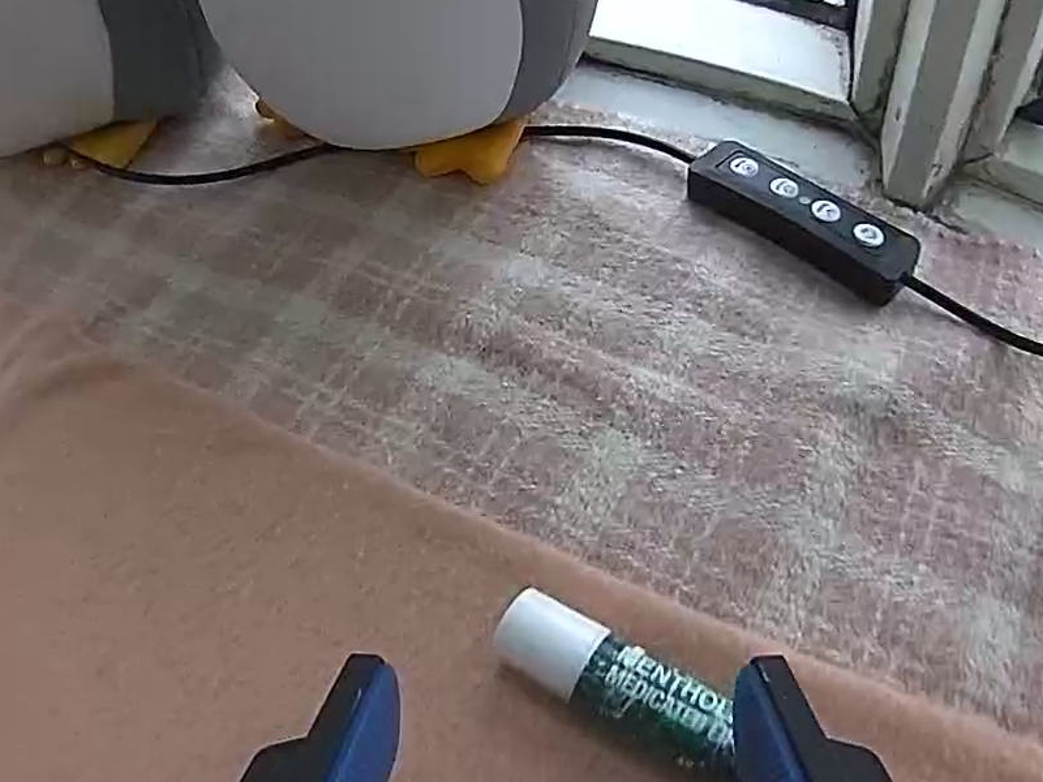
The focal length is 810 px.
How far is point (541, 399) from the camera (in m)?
0.20
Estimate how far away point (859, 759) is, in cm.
8.9
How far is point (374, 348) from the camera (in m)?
0.20
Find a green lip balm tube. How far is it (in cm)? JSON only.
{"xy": [644, 704], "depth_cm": 14.0}
